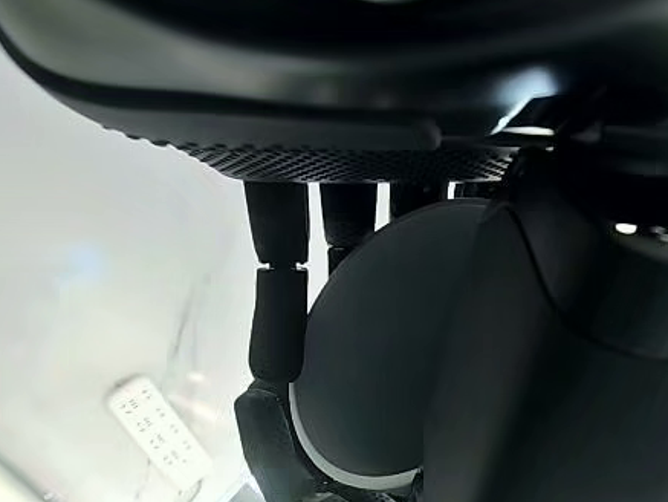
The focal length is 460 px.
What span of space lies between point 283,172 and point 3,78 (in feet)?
2.155

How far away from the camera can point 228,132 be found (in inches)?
2.62

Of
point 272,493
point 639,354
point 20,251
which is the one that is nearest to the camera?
point 639,354

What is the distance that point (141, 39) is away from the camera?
0.054 meters

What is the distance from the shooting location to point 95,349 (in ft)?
2.201

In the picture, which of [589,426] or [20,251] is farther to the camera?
[20,251]

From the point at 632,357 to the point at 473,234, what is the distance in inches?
2.98

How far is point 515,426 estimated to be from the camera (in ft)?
0.201

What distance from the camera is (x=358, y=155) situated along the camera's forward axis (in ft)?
0.272

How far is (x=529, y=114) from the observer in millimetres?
59

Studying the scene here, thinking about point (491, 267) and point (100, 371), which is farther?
point (100, 371)

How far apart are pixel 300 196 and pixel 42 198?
607mm

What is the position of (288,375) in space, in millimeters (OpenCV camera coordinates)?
(-14, 38, 142)

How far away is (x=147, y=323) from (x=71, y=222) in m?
0.172

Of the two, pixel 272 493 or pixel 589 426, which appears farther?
pixel 272 493

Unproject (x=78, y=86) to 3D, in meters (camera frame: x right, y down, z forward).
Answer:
(-0.031, -0.020, 0.061)

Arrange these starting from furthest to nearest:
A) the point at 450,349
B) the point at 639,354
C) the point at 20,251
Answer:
1. the point at 20,251
2. the point at 450,349
3. the point at 639,354

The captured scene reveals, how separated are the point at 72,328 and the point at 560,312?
0.713 m

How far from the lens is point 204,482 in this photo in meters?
0.767

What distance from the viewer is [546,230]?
0.183 feet

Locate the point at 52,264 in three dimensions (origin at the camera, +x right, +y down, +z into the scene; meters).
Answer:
(-0.358, 0.018, 0.639)

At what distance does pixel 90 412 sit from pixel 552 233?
742 mm

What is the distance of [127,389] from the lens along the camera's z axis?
69.5 centimetres
